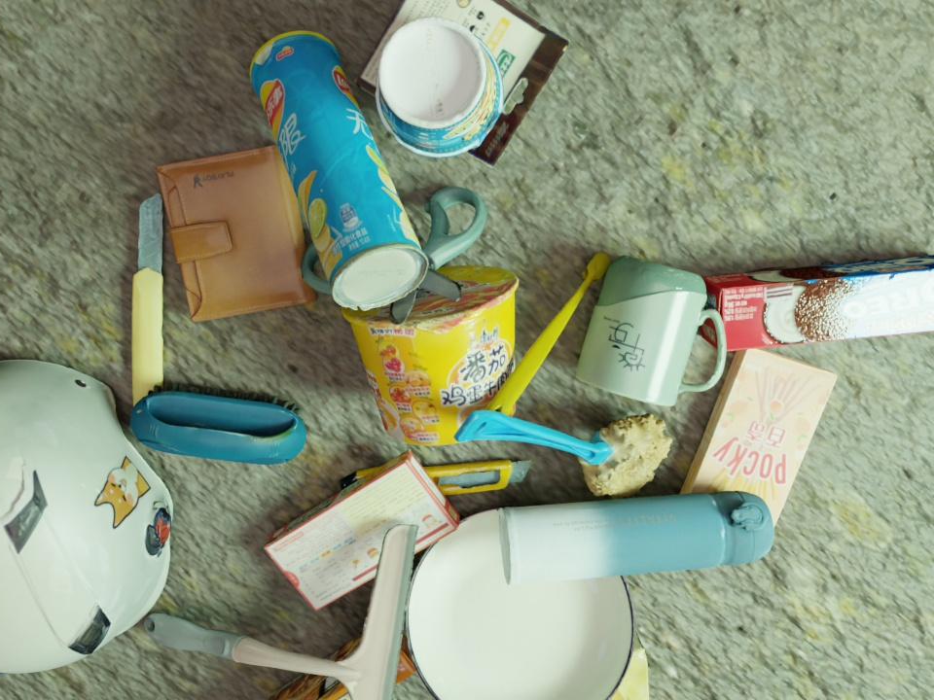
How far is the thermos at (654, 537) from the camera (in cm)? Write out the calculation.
Opposite edges: (502, 547), (773, 525)
Actual size across the view ≈ 22.4 cm
Size in pixels = √((773 − 502)² + (547 − 525)²) = 272 px
Focal length ≈ 890 px
Distance = focal length × actual size ÷ size in pixels = 890 × 22.4 ÷ 272 = 73.3 cm
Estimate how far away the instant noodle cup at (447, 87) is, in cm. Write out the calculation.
Opposite edges: (439, 17), (439, 157)
Actual size across the view ≈ 9.8 cm
Size in pixels = 157 − 17 = 140 px
Distance = focal length × actual size ÷ size in pixels = 890 × 9.8 ÷ 140 = 62.3 cm
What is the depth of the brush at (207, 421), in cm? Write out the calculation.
Opposite edges: (130, 416), (306, 438)
Actual size across the view ≈ 14.7 cm
Size in pixels = √((306 − 130)² + (438 − 416)²) = 177 px
Distance = focal length × actual size ÷ size in pixels = 890 × 14.7 ÷ 177 = 73.9 cm
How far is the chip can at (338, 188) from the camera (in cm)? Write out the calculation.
Opposite edges: (275, 36), (390, 304)
Actual size across the view ≈ 21.0 cm
Size in pixels = √((390 − 275)² + (304 − 36)²) = 292 px
Distance = focal length × actual size ÷ size in pixels = 890 × 21.0 ÷ 292 = 64.0 cm
